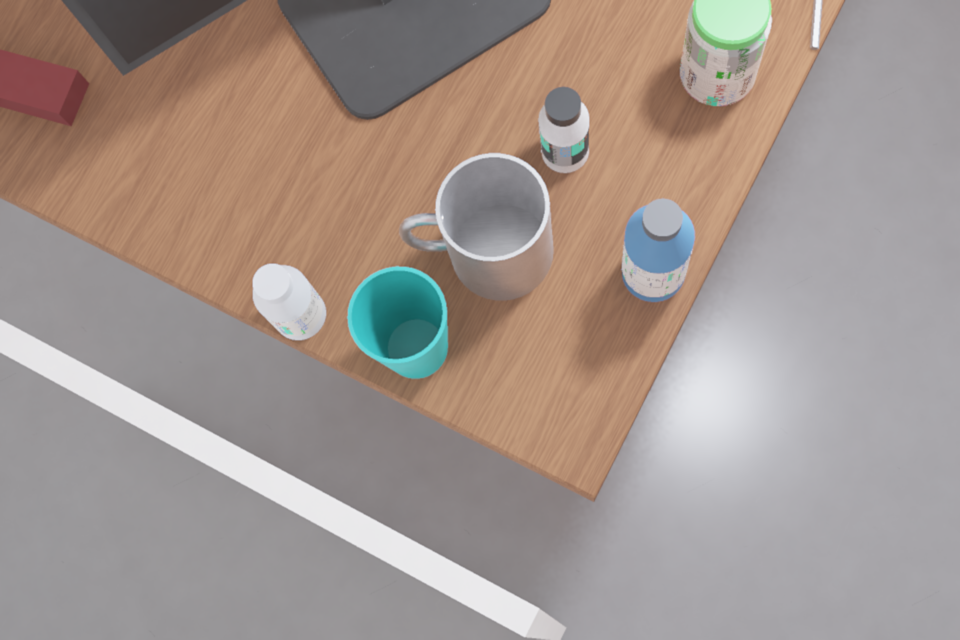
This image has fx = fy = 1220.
1. Measure the straight-line distance from the cup located at (x=400, y=321) to the mug located at (x=491, y=225). In meters, please. Roughly is fine. Reply in plain English.
The Euclidean distance from the cup located at (x=400, y=321) to the mug located at (x=491, y=225) measures 0.12 m.
2. Measure the straight-line distance from the jar located at (x=724, y=48) to the bottle located at (x=288, y=301). In meters, please. Roughly is fine. Reply in plain English.
The Euclidean distance from the jar located at (x=724, y=48) to the bottle located at (x=288, y=301) measures 0.41 m.
3. Measure the straight-line distance from the spot at pixel (x=726, y=8) to the spot at pixel (x=727, y=69). In meters, please. Roughly is fine. Reply in plain English.
The Euclidean distance from the spot at pixel (x=726, y=8) to the spot at pixel (x=727, y=69) measures 0.05 m.
